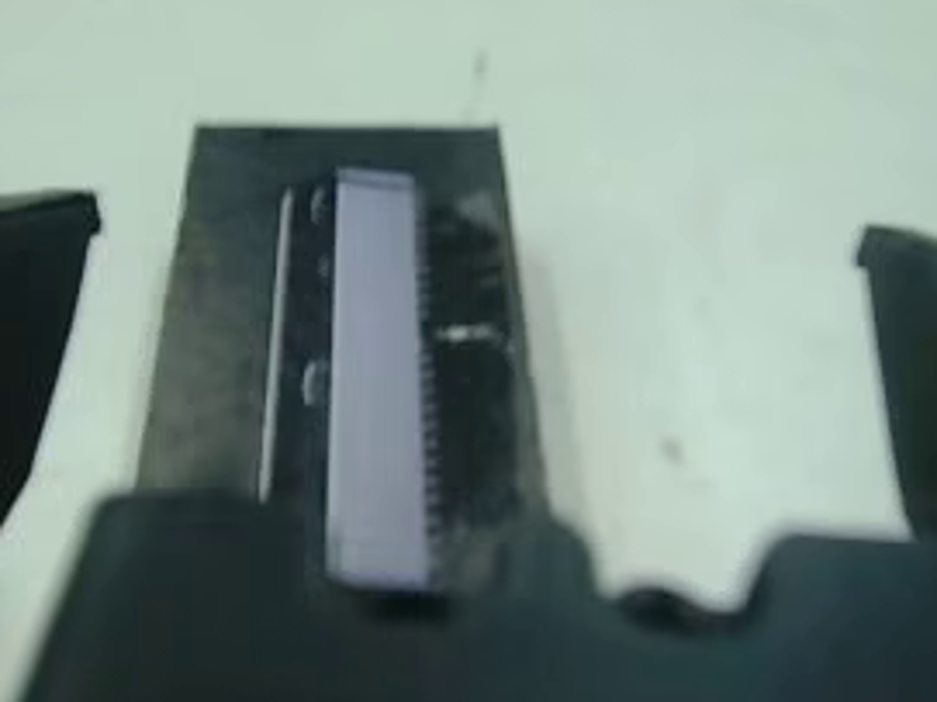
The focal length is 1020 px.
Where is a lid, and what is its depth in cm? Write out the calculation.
Pixel: (347, 326)
Opposite edges: (158, 366), (531, 370)
Size in the image = sqrt((531 - 158)**2 + (370 - 366)**2) = 373 px
True size ~ 5.1 cm
Depth = focal length * true size / size in the image = 1020 * 5.1 / 373 = 13.9 cm
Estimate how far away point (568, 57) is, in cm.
22.6
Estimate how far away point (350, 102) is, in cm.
21.2
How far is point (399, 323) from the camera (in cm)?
14.5
